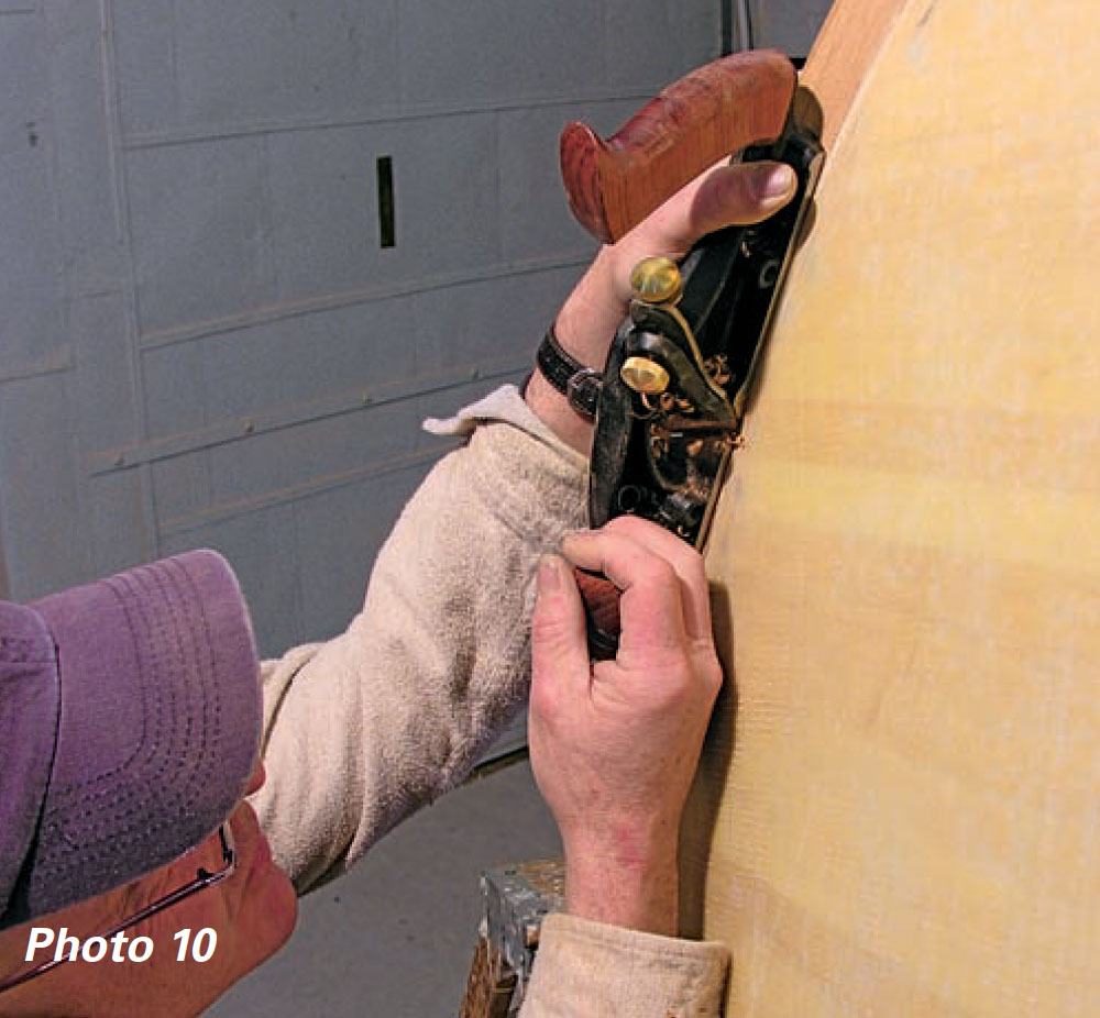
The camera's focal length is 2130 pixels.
1. Give the true size of the wooden plane handle at [674, 140] along its longest axis. Answer in centimeters.
12.5 centimeters.
2. If you stretched a string from the wooden plane handle at [674, 140] straight to the hand plane at [684, 301], how long would it be in centimeters?
9.5 centimeters.
